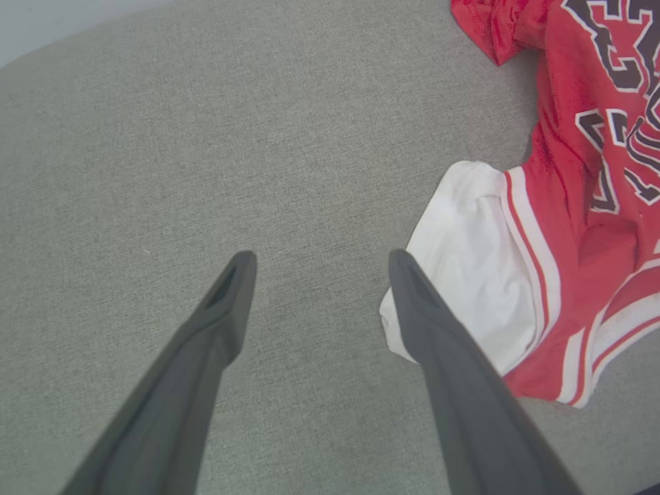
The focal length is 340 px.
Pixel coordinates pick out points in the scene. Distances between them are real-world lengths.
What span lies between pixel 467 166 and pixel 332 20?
0.188 metres

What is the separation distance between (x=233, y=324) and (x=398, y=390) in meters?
0.158

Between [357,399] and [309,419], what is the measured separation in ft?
0.105

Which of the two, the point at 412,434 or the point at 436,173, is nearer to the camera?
the point at 412,434

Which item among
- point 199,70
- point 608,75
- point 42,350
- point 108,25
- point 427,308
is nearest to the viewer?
point 427,308

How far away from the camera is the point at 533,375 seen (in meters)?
0.197

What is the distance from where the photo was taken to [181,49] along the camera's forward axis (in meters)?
0.302

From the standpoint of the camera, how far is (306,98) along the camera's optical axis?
26.5 centimetres

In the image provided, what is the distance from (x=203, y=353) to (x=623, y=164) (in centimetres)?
23.9

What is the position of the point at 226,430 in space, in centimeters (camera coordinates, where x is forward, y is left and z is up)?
(20.8, 6.3, -11.2)

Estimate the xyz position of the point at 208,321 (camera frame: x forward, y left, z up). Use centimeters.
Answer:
(7.8, 2.8, -1.7)

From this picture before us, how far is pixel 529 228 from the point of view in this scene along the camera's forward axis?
0.673 ft

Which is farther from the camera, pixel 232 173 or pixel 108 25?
pixel 108 25

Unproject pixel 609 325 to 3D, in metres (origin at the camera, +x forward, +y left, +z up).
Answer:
(0.209, -0.180, -0.050)

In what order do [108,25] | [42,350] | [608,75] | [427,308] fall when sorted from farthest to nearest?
[108,25] > [42,350] > [608,75] > [427,308]

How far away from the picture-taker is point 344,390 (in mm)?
210

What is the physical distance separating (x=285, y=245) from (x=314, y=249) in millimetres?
20

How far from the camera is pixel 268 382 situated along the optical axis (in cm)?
21.2

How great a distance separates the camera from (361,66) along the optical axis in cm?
27.2

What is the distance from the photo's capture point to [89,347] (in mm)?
226

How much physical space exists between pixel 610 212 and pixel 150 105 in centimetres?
34.7

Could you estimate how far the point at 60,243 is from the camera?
0.250 meters

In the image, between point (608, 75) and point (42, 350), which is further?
point (42, 350)
